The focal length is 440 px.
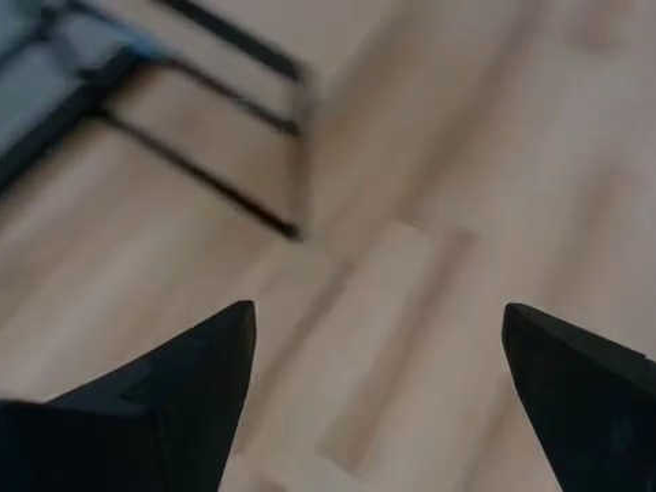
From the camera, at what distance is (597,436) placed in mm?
71

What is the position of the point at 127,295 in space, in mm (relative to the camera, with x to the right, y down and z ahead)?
(-143, 36, 322)

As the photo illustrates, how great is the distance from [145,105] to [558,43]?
0.395 m

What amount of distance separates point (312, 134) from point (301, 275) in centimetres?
12.4

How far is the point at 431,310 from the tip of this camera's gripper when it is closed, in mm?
230

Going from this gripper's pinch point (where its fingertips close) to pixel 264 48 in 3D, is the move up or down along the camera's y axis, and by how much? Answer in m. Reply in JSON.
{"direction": "up", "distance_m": 0.099}

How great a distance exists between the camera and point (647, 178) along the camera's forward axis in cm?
37.9

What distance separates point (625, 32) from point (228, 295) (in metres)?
0.473

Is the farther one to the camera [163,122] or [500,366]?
[163,122]

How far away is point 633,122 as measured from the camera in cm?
40.0

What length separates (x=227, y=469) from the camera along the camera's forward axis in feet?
0.937

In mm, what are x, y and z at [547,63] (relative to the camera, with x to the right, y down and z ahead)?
(214, -178, 419)

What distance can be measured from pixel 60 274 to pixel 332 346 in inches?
7.96

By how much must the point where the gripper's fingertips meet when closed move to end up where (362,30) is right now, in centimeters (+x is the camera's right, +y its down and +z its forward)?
(0.2, -13.1, 11.8)

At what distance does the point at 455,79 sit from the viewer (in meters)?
0.406

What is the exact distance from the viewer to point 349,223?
1.149 feet

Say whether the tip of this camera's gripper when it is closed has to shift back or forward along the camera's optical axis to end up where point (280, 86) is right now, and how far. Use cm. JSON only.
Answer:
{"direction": "forward", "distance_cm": 10.4}

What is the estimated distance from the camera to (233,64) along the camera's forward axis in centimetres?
21.5

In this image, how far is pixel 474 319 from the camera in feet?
1.075

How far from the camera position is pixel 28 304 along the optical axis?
1.038ft

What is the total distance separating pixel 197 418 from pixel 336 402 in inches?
9.58

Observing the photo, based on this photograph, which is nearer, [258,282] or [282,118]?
[282,118]

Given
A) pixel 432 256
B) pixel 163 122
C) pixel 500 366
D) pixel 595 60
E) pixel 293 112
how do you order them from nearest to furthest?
pixel 293 112 → pixel 500 366 → pixel 432 256 → pixel 163 122 → pixel 595 60

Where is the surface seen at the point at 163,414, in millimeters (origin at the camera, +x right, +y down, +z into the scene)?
(-23, 24, 63)

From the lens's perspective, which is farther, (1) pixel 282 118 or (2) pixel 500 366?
(2) pixel 500 366

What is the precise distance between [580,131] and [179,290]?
371 mm

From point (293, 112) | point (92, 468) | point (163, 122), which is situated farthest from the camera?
point (163, 122)
